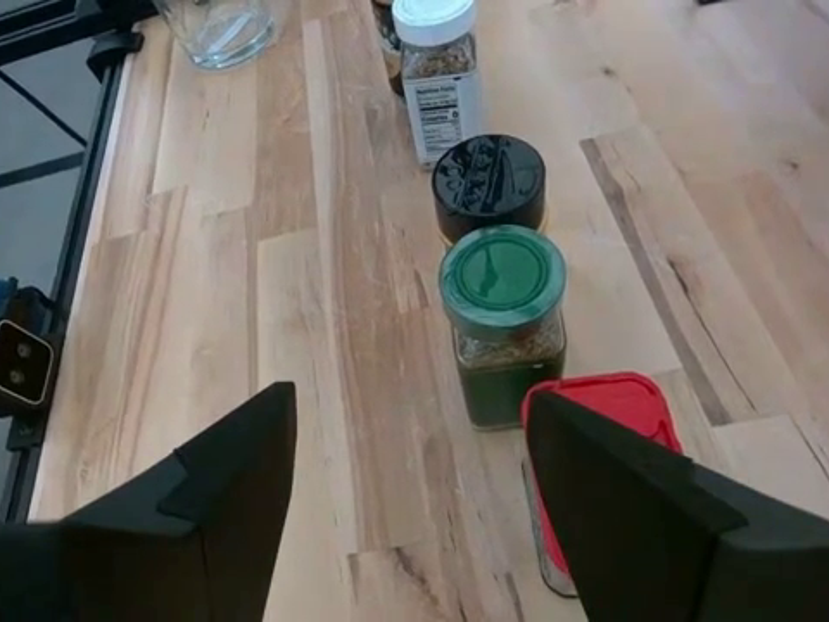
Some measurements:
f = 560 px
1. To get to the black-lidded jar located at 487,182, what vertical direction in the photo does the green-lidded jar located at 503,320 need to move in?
up
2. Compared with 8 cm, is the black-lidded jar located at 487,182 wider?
no
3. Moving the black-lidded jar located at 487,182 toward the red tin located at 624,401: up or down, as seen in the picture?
down
